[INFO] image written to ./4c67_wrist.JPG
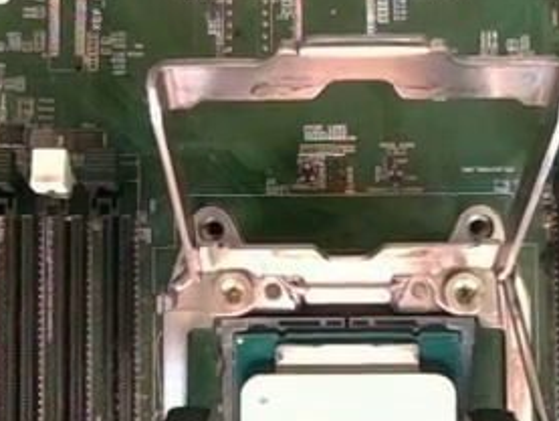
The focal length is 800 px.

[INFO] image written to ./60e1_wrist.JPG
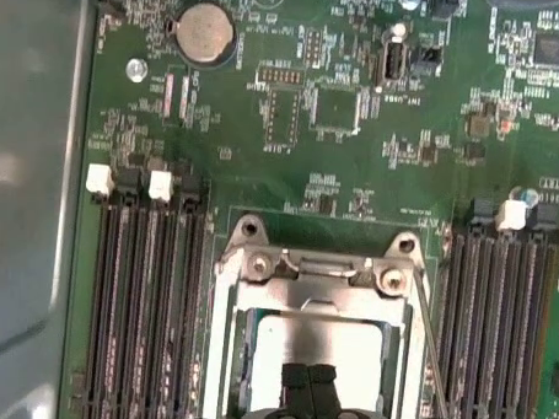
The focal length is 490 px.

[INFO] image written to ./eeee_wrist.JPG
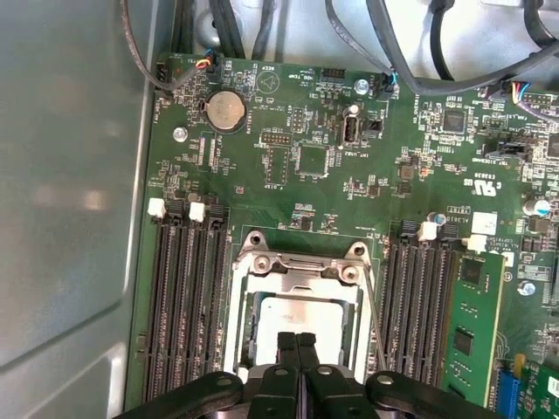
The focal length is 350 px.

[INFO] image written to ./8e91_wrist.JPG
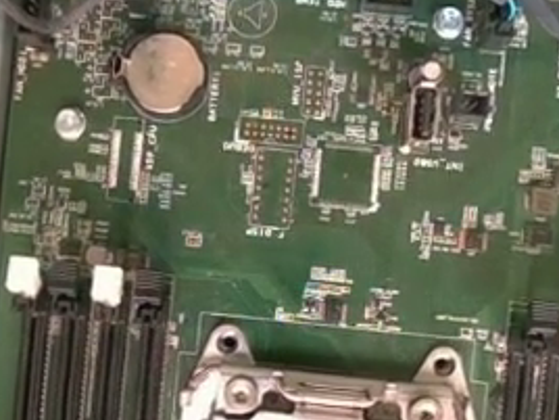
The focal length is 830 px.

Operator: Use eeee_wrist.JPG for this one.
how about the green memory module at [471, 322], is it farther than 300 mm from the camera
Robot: No
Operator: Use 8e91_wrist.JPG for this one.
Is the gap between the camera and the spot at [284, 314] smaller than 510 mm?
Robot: Yes
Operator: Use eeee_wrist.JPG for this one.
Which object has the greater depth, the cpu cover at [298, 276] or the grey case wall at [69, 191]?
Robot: The cpu cover, I'd say.
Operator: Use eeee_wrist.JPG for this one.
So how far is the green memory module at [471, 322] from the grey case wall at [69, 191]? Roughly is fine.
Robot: approx 184 mm
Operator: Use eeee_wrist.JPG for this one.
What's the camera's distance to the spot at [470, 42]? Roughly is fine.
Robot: About 198 mm.
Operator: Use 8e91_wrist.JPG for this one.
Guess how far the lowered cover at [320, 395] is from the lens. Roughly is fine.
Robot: 204 mm from the camera.
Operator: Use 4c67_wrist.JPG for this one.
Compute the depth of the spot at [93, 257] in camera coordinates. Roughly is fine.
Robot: 168 mm or so.
